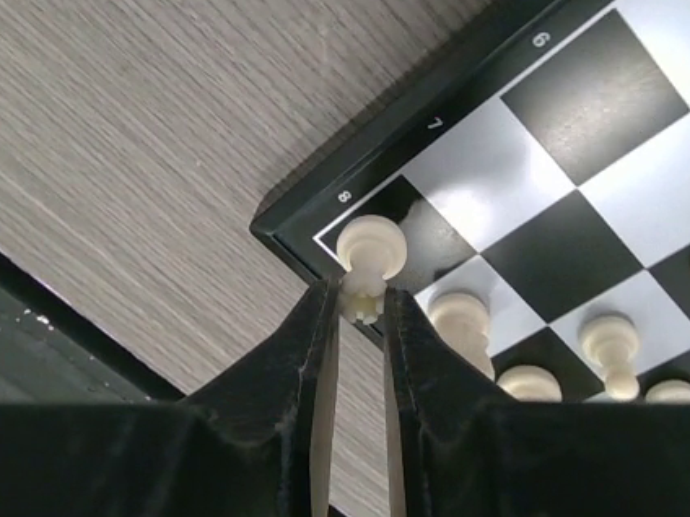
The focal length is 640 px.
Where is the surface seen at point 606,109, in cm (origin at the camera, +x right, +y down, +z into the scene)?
(6.1, -3.5, 14.5)

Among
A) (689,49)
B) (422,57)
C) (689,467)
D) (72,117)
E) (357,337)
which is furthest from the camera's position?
(357,337)

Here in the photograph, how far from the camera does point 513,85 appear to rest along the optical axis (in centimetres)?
14.6

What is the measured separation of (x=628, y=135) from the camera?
0.484 ft

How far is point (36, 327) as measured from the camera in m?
0.24

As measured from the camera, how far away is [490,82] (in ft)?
0.48

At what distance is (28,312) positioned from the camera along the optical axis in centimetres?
23.7

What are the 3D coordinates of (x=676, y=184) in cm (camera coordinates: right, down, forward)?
(8.2, -1.8, 15.2)

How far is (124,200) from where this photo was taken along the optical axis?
0.20 m

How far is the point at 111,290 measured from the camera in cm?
22.6

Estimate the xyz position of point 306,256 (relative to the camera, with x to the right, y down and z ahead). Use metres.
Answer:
(-0.011, -0.001, 0.183)

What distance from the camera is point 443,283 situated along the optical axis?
180 mm

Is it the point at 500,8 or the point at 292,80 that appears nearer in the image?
the point at 500,8

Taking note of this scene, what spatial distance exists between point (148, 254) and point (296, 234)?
62 mm

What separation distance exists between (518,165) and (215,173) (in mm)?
89

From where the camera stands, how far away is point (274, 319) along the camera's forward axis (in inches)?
8.71

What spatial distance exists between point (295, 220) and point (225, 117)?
3.6 cm

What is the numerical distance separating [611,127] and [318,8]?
0.08 meters

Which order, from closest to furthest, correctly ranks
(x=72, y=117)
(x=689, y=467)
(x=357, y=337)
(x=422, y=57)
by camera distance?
(x=689, y=467) < (x=422, y=57) < (x=72, y=117) < (x=357, y=337)

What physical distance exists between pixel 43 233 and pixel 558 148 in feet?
0.55

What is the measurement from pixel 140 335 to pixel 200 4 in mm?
125

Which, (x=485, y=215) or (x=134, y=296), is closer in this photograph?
(x=485, y=215)
